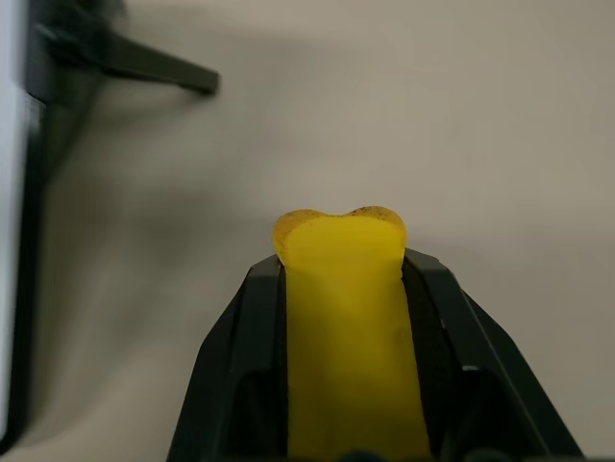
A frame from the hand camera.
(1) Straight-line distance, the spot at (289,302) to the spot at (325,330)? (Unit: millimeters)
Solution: 10 mm
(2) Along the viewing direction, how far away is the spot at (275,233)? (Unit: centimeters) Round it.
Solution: 9 cm
